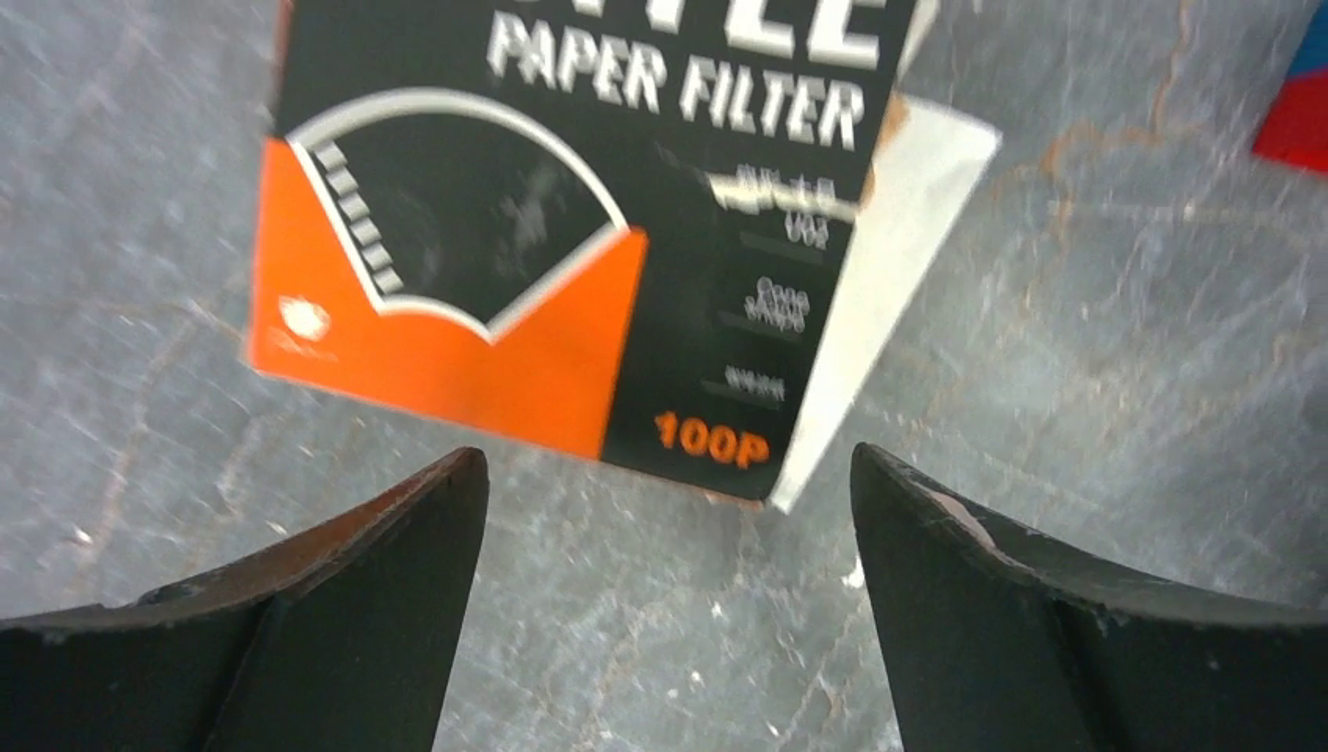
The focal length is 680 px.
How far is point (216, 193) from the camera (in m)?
0.214
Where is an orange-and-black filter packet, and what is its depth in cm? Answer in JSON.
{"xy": [564, 171], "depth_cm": 14.4}
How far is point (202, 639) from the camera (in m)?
0.059
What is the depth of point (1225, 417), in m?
0.190
